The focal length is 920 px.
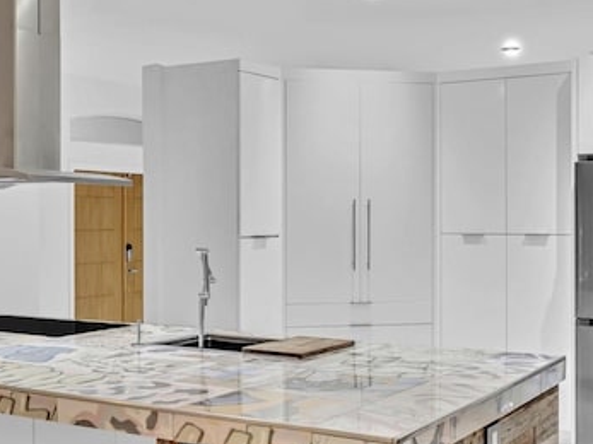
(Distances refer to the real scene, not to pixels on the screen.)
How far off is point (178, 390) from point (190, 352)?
686 mm

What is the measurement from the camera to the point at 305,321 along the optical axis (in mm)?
5615

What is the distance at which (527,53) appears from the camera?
700 centimetres

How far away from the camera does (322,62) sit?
23.7 feet

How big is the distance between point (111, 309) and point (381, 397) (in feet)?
20.7

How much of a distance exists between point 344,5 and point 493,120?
3.64 ft

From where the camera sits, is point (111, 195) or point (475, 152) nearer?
point (475, 152)

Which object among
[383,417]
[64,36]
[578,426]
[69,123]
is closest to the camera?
[383,417]

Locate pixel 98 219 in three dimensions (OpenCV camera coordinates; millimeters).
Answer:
(-1810, -24, 8285)

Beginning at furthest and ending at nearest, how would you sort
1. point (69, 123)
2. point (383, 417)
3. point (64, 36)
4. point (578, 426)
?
1. point (69, 123)
2. point (64, 36)
3. point (578, 426)
4. point (383, 417)

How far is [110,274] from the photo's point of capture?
8415 millimetres

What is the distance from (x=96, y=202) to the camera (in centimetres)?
825

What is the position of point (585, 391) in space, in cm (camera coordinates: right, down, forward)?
(161, 95, 522)

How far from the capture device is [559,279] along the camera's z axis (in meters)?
5.40

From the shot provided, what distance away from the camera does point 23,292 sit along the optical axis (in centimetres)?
759

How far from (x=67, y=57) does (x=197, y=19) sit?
1.72 meters

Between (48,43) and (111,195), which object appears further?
(111,195)

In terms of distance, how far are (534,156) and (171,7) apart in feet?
7.50

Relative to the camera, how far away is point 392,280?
5693mm

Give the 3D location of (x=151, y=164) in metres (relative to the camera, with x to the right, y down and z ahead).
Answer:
(-0.89, -0.35, 5.59)

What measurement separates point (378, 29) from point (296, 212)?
4.60ft

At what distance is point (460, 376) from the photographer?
273 centimetres
